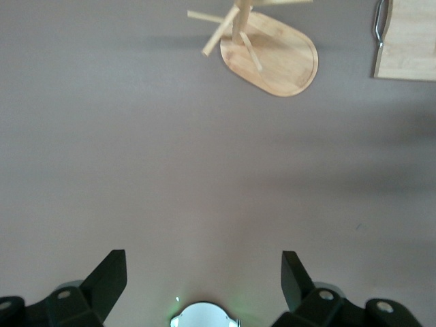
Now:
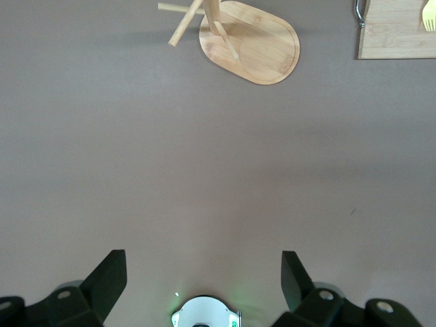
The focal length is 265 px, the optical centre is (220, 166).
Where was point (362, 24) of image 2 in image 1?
[380, 45]
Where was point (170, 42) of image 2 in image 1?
[204, 51]
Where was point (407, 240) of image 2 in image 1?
[409, 258]
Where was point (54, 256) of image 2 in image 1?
[55, 253]
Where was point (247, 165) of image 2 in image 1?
[258, 174]
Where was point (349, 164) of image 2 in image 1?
[358, 179]
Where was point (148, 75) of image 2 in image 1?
[166, 78]
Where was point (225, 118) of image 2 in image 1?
[239, 126]
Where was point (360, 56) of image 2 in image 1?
[376, 75]
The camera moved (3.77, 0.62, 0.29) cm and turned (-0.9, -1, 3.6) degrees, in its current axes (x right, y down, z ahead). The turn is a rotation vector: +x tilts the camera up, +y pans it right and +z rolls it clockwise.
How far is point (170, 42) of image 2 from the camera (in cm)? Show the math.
In image 1: (204, 51)
Lens distortion: small
Corrected for the turn = (204, 51) rotated by (0.9, 1, -3.6) degrees = (201, 47)
Shift in x = 201 - 170 = 31 px
Pixels from centre = 201 - 220 = -19 px
Depth = (focal length * move right - pixels from centre * move ahead) / shift = (265 * 3.77 - (-19) * 0.29) / 31 = (999.05 - (-5.51)) / 31 = 1004.56 / 31 = 32.4 cm
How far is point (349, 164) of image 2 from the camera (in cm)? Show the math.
In image 1: (358, 179)
Lens distortion: small
Corrected for the turn = (358, 179) rotated by (0.9, 1, -3.6) degrees = (364, 166)
Shift in x = 364 - 349 = 15 px
Pixels from centre = 364 - 220 = 144 px
Depth = (focal length * move right - pixels from centre * move ahead) / shift = (265 * 3.77 - 144 * 0.29) / 15 = (999.05 - 41.76) / 15 = 957.29 / 15 = 63.8 cm
